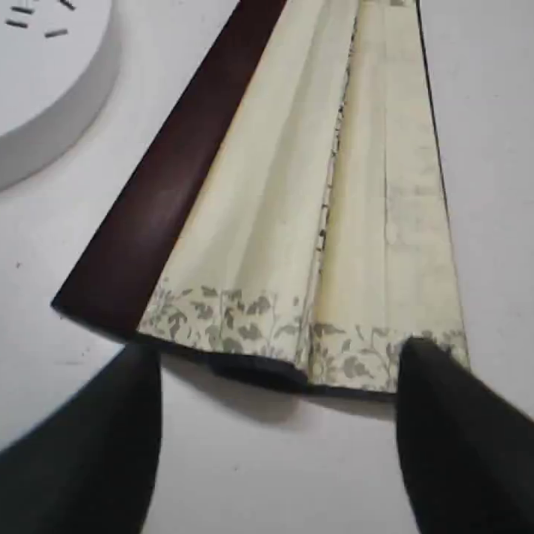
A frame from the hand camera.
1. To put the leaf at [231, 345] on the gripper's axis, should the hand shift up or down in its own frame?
It's down in the gripper's frame.
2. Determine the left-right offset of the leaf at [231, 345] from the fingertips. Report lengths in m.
My estimate is 0.014 meters to the left.
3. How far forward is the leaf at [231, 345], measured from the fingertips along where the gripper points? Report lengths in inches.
The leaf at [231, 345] is 3.4 inches ahead.
